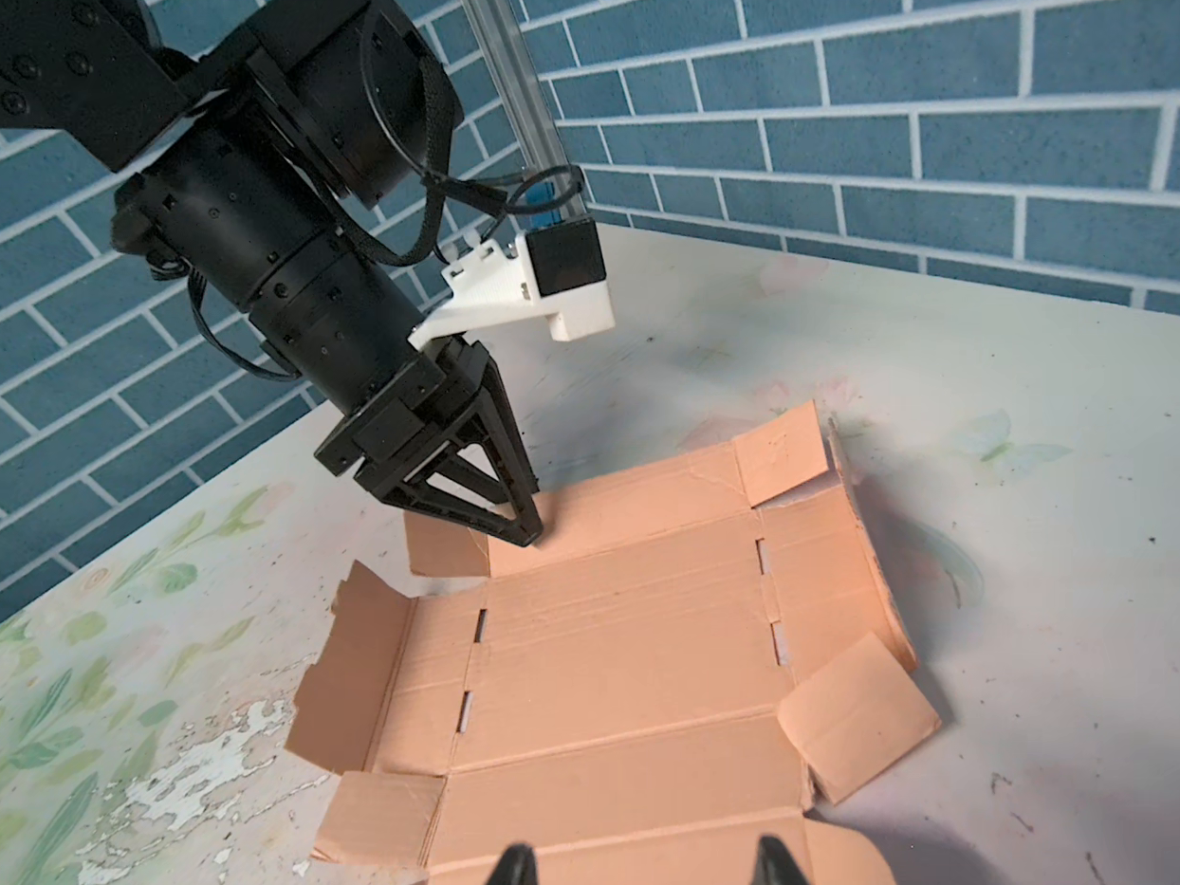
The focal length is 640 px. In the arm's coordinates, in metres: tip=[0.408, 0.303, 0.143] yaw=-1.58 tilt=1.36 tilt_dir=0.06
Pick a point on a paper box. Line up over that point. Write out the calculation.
Paper box: at (608, 709)
Where the gripper would land: below the picture
Error right in the picture ≈ -0.048 m
Error up in the picture ≈ 0.115 m
Picture right, in the arm's axes = (cos(yaw), sin(yaw)) = (cos(-1.58), sin(-1.58)) = (-0.009, -1.000)
Picture up, in the arm's axes = (-sin(yaw), cos(yaw)) = (1.000, -0.009)
Move = error right * picture right + error up * picture up = -0.048 * (-0.009, -1.000) + 0.115 * (1.000, -0.009) = (0.115, 0.047) m
New position = tip + move = (0.408, 0.303) + (0.115, 0.047) = (0.523, 0.350) m
Distance to move = sqrt(0.115^2 + 0.047^2) = 0.124 m
Lined up to begin with (within 0.02 m)? 0.124 >= 0.02, so no
